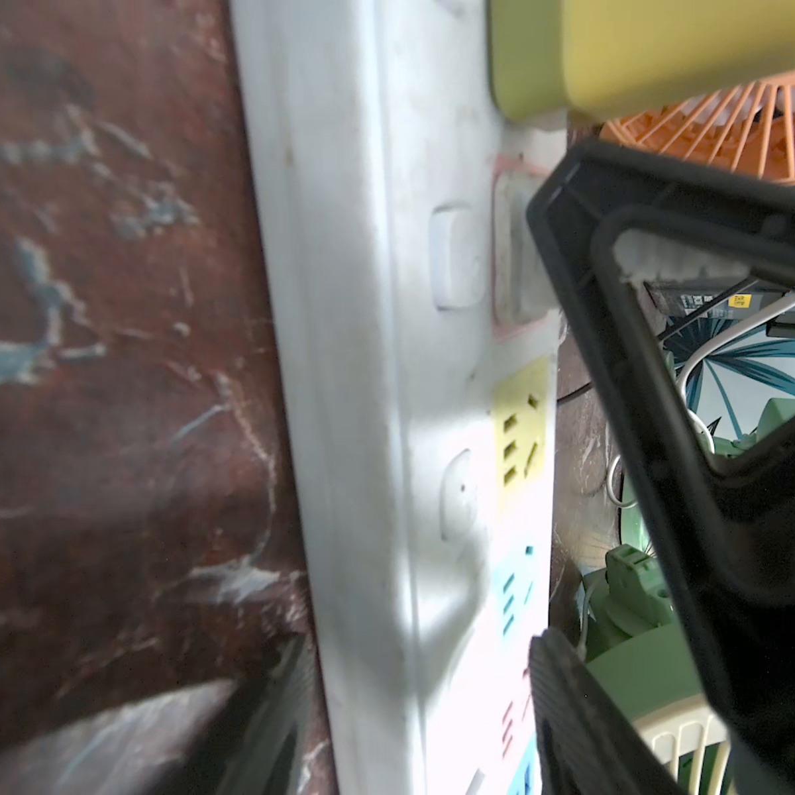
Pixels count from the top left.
Q1. tcp to the white power strip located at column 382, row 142 along the approach axis, how far
A1. about 0.006 metres

Q2. For the hand to aim right at the white power strip, up or down according to its camera?
A2. up

Q3. What's the left-right separation from the fingertips to the white power strip?
A3. 0.005 metres left

